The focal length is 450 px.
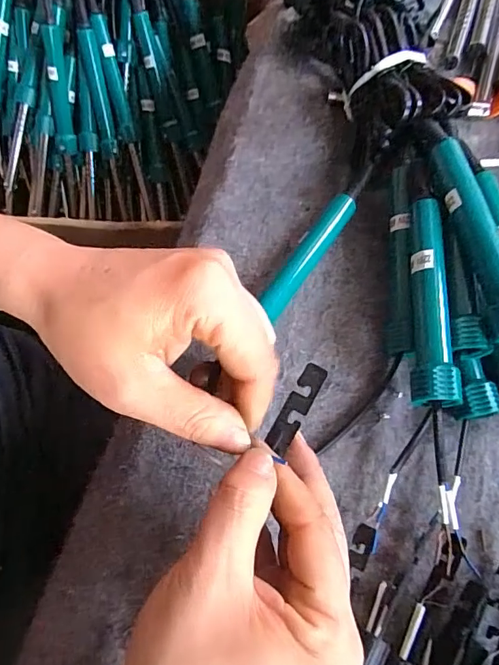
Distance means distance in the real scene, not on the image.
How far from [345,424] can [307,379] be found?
77mm

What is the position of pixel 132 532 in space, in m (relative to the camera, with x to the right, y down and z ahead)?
(-0.068, 0.117, 0.245)

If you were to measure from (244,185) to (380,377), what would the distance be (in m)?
0.161

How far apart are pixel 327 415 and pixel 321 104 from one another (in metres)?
0.227

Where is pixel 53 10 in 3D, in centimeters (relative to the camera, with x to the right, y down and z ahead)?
(-19.3, -31.1, 47.0)

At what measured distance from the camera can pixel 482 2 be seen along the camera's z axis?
14.88 inches

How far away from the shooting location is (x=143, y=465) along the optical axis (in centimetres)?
26.0

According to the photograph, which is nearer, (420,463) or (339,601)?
(339,601)

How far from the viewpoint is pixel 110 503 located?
0.253 meters

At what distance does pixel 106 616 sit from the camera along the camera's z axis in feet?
0.746

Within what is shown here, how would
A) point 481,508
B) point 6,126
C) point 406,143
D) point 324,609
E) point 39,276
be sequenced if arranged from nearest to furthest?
point 324,609
point 39,276
point 481,508
point 406,143
point 6,126

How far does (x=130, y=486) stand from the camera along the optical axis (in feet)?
0.838

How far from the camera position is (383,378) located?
28.3cm

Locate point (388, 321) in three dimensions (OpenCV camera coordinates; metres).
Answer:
(0.088, -0.004, 0.294)

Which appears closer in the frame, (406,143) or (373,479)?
(373,479)

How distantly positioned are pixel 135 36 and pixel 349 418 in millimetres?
459

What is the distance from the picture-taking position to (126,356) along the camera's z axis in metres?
0.179

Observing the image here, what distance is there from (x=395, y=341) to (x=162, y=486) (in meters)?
0.169

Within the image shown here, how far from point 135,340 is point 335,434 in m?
0.145

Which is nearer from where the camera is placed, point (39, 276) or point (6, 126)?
point (39, 276)

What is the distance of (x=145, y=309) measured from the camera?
0.179 m

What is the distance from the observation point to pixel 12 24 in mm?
521

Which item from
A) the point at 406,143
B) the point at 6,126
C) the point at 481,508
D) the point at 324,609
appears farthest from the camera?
the point at 6,126
